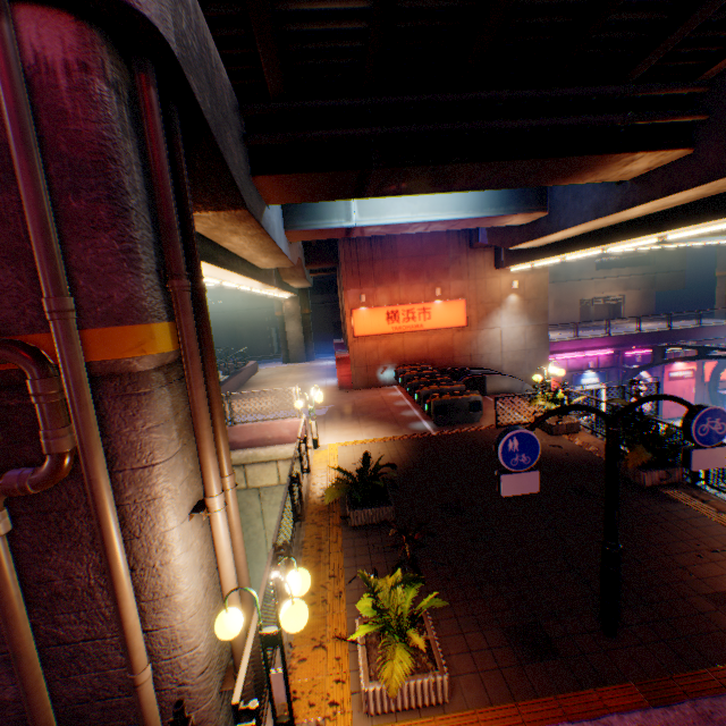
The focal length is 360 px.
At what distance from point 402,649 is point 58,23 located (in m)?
7.27

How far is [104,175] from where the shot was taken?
11.4 ft

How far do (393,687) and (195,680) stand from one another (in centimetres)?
240

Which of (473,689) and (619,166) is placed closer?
(473,689)

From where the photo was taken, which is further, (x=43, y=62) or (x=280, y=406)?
(x=280, y=406)

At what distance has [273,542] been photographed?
239 inches

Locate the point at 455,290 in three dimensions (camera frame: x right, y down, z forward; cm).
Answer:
(542, -422, 2127)

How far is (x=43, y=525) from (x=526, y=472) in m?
5.57

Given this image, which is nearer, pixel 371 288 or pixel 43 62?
pixel 43 62

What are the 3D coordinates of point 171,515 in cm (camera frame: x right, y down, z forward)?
(-217, 173, 411)

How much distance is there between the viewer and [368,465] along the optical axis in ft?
28.3

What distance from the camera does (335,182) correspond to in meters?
8.08

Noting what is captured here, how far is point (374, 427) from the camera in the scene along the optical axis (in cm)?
1469

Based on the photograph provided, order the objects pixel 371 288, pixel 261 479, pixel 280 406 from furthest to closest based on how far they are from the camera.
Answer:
1. pixel 371 288
2. pixel 280 406
3. pixel 261 479

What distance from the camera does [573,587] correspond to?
6023 mm

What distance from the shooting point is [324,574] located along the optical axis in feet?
22.3

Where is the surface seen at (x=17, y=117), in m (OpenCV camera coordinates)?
(-2.88, -2.05, 3.03)

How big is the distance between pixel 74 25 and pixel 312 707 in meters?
7.71

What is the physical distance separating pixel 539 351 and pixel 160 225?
2251 centimetres

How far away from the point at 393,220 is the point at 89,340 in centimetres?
1122

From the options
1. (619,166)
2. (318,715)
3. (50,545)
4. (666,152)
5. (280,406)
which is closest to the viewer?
(50,545)

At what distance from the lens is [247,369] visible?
27828 millimetres

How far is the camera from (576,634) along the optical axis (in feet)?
17.0
